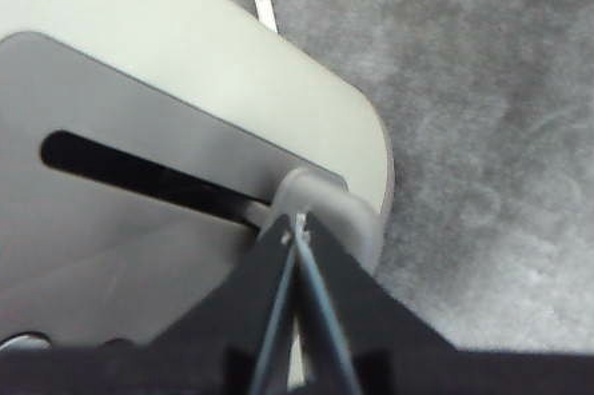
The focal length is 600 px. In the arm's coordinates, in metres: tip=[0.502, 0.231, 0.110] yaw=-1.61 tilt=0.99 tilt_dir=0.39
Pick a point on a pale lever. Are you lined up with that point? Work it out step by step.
Pale lever: at (321, 202)
Where the gripper would land if lowered straight down: (446, 324)
Offset right in the picture ≈ 0.000 m
Offset up in the picture ≈ 0.015 m
Picture right, in the arm's axes = (cos(yaw), sin(yaw)) = (cos(-1.61), sin(-1.61)) = (-0.039, -0.999)
Picture up, in the arm's axes = (-sin(yaw), cos(yaw)) = (0.999, -0.039)
Move = offset right × picture right + offset up × picture up = 0.000 × (-0.039, -0.999) + 0.015 × (0.999, -0.039) = (0.015, -0.001) m
New position = tip + move = (0.502, 0.231) + (0.015, -0.001) = (0.517, 0.230) m
Distance to move = √(0.015² + (-0.001)²) = 0.015 m
Lined up (within 0.02 m)? 0.015 < 0.02, so yes
